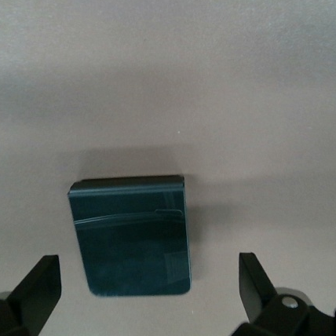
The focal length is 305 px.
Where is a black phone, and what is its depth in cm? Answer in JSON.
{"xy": [131, 230], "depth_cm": 18.5}
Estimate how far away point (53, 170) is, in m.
0.195
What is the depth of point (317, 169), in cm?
18.6
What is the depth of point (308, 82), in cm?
17.0
